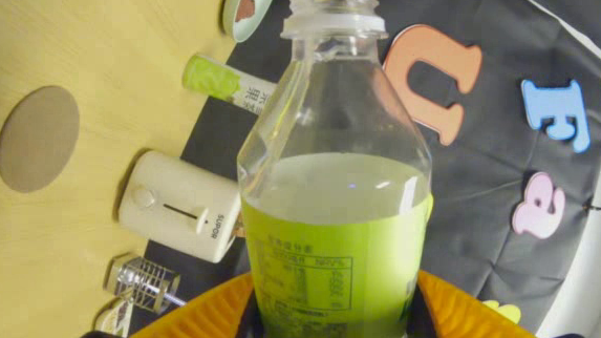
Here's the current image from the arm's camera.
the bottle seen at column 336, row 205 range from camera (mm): 92
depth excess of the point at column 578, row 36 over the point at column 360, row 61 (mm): 770
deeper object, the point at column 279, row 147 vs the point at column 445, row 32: point at column 445, row 32
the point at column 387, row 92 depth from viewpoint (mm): 102
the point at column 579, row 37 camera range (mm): 873
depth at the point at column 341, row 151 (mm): 94
